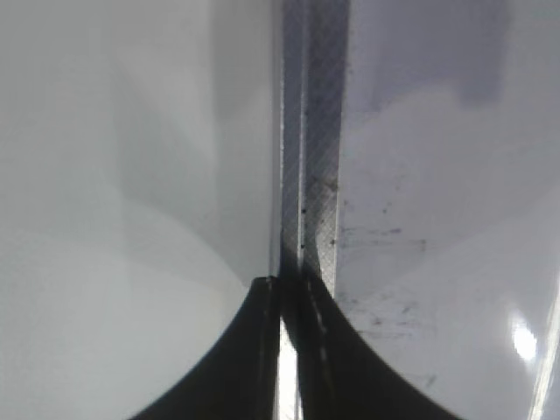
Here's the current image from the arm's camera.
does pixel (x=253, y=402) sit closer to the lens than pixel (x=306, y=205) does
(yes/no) Yes.
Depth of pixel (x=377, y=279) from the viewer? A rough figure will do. 126 mm.
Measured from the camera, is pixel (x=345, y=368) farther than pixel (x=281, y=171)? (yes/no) No.
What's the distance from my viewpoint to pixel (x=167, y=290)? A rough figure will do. 126 mm.
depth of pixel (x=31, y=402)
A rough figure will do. 132 mm.
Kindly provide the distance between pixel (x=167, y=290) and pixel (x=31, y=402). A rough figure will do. 55 mm.
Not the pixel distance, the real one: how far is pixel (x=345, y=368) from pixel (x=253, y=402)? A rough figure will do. 18 mm.
